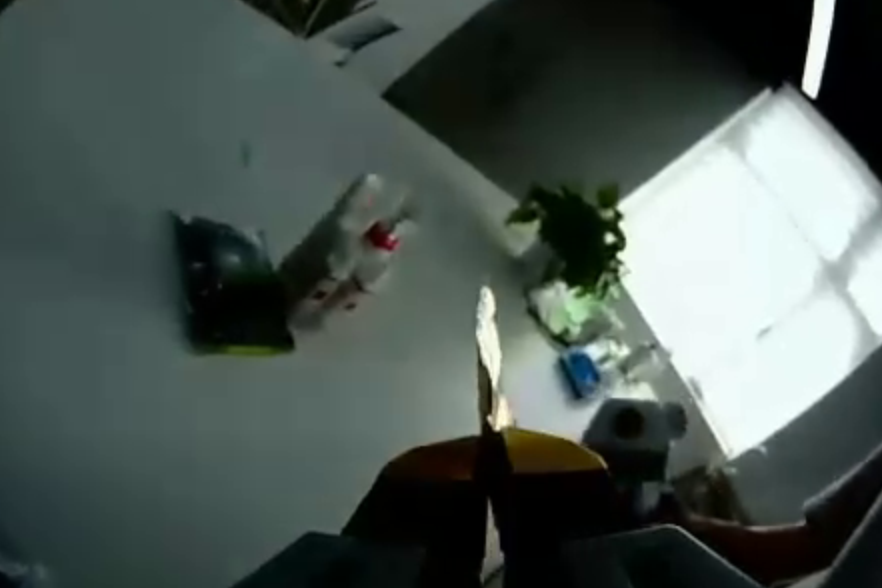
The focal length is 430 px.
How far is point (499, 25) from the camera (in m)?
3.51
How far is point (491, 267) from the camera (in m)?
1.07
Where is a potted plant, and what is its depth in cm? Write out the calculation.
Position in the image: (579, 229)
Opposite edges: (567, 187), (567, 285)
Apparent size = 285 − 187 = 98 px
Actual size ≈ 29.0 cm
Distance = focal length × actual size ÷ apparent size = 430 × 29.0 ÷ 98 = 127.2 cm
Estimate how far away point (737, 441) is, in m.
2.00
